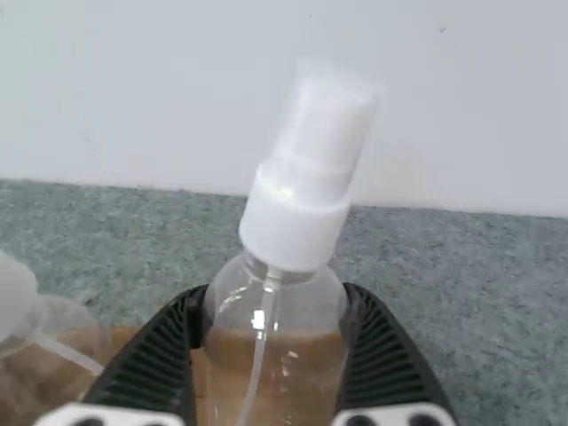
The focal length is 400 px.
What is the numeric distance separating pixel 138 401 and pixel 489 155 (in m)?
0.27

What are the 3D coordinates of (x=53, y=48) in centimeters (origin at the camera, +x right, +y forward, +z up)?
(-15.0, 25.1, 10.4)

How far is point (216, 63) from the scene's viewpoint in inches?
9.87

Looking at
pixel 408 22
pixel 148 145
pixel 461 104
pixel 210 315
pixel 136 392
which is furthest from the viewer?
pixel 148 145

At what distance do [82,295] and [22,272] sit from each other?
156 mm

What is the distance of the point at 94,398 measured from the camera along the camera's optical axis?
73 millimetres

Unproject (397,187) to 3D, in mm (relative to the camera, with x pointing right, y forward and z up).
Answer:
(78, 299, 19)

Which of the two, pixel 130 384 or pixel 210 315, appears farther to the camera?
pixel 210 315

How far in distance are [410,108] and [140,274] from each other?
0.656 ft

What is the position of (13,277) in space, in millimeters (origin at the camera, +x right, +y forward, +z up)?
(-60, 86, -14)

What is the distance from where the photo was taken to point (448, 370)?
8.04 inches

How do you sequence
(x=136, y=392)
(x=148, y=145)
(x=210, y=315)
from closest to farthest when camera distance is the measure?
(x=136, y=392)
(x=210, y=315)
(x=148, y=145)

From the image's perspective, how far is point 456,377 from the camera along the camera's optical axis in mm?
202

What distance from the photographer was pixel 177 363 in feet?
0.28

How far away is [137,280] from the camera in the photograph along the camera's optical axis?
0.787ft

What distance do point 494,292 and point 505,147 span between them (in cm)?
10.0

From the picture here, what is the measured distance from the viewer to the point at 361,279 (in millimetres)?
249

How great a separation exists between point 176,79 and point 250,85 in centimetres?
4.8

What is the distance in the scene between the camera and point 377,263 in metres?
0.26

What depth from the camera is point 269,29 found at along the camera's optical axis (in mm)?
237

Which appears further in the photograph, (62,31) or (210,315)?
(62,31)

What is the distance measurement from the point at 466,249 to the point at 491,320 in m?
0.06

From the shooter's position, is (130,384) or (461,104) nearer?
(130,384)
